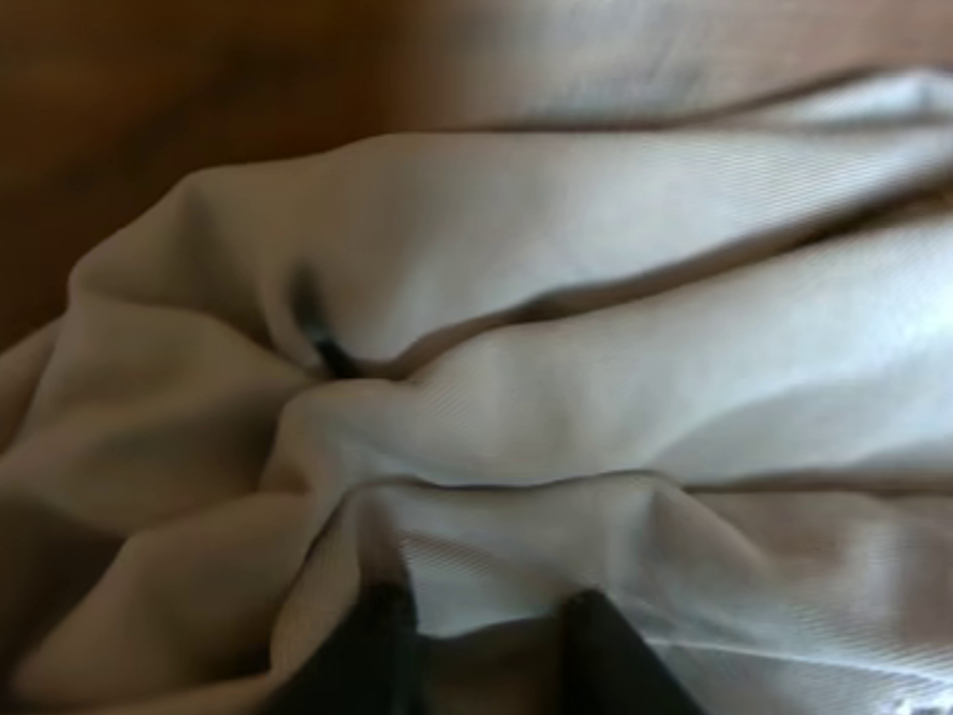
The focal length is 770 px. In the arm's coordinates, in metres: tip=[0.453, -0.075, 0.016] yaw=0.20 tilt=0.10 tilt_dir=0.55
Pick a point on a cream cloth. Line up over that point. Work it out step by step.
Cream cloth: at (751, 330)
Where the gripper would land: (487, 622)
Gap right in the picture: about 0.033 m
Gap up in the picture: about 0.034 m
Picture right, in the arm's axes = (cos(yaw), sin(yaw)) = (cos(0.20), sin(0.20)) = (0.980, 0.199)
Picture up, in the arm's axes = (-sin(yaw), cos(yaw)) = (-0.199, 0.980)
Move = gap right * picture right + gap up * picture up = 0.033 * (0.980, 0.199) + 0.034 * (-0.199, 0.980) = (0.026, 0.040) m
Goal = tip + move = (0.453, -0.075) + (0.026, 0.040) = (0.479, -0.035) m
Length of the move = sqrt(0.026^2 + 0.040^2) = 0.048 m
Lined up already (within 0.02 m)? 0.048 >= 0.02, so no
